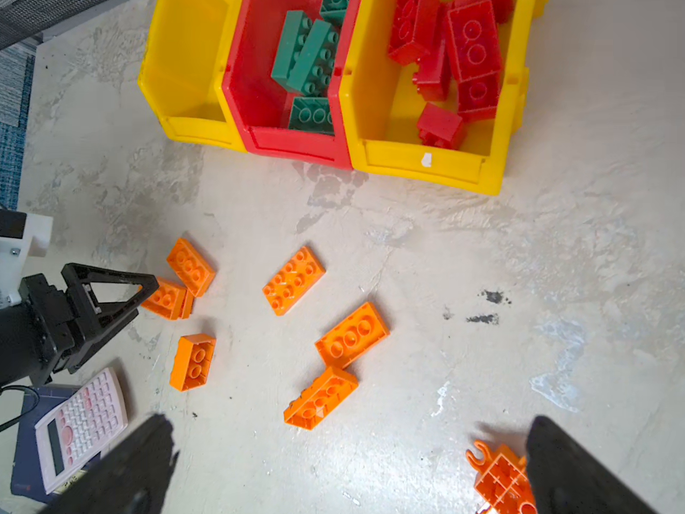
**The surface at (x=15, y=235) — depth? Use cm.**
~32.8 centimeters

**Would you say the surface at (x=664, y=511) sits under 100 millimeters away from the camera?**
no

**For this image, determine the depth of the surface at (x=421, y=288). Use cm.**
~30.6 centimeters

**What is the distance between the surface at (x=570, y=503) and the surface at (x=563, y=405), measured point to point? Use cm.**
~21.3 centimeters

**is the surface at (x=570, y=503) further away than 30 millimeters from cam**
yes

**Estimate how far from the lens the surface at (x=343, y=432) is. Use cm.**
~32.9 centimeters

